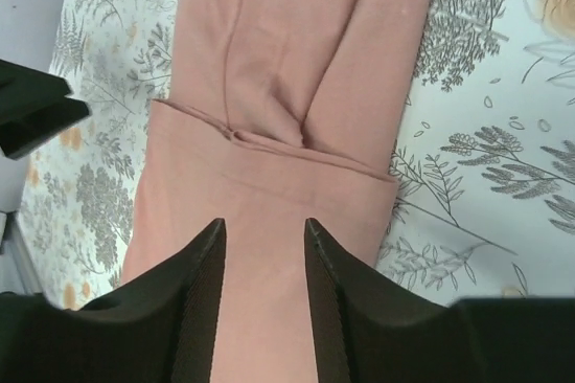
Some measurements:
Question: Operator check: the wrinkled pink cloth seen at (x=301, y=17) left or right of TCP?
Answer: right

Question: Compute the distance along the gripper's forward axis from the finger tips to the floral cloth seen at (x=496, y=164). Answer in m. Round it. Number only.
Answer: 0.04

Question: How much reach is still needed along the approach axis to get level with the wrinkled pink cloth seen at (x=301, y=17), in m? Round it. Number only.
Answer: 0.14

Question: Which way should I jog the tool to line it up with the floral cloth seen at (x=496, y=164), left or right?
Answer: right

